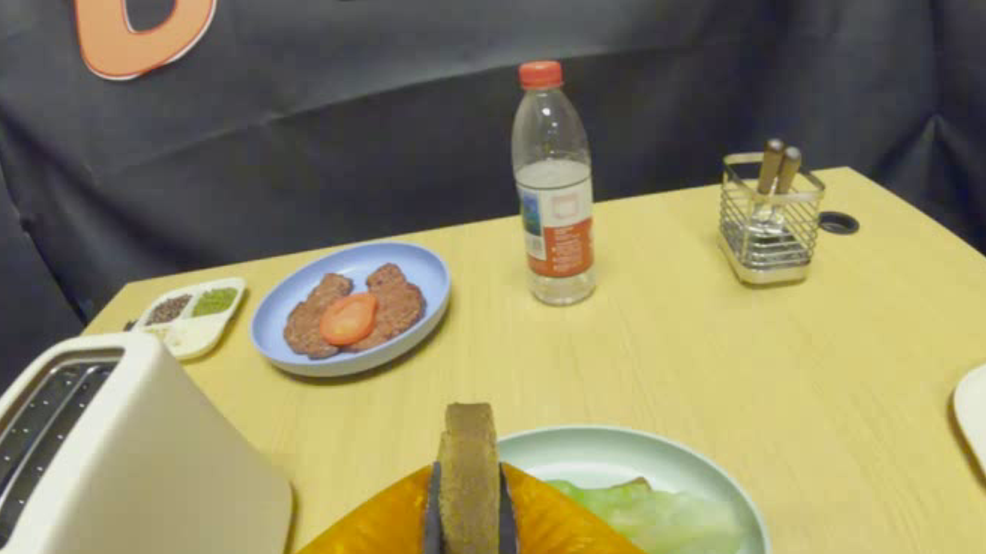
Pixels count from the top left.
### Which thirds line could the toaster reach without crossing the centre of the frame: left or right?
left

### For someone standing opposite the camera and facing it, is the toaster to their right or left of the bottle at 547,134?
right

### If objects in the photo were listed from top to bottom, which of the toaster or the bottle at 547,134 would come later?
the toaster

